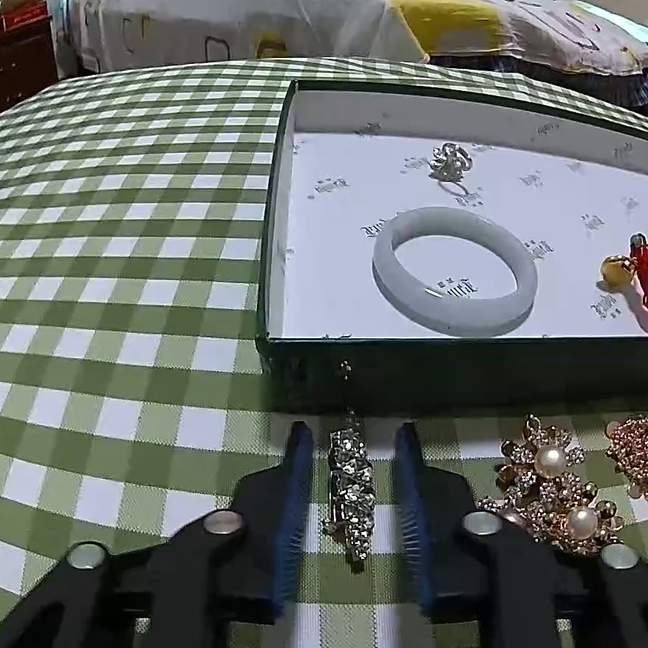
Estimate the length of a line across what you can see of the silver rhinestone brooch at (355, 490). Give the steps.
Physical size ≈ 1.3 cm
Endpoints: (329, 489), (375, 491)
Size in the image = √((375 − 329)² + (491 − 489)²) = 46 px
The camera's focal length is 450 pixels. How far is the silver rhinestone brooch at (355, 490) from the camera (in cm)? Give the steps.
Distance from the camera = focal length × physical size ÷ size in the image = 450 × 1.3 ÷ 46 = 12.7 cm
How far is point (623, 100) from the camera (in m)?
1.041
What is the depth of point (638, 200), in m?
0.262
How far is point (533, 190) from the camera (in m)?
0.244
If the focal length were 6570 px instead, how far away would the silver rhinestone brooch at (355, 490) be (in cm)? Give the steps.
Distance from the camera = focal length × physical size ÷ size in the image = 6570 × 1.3 ÷ 46 = 185.7 cm
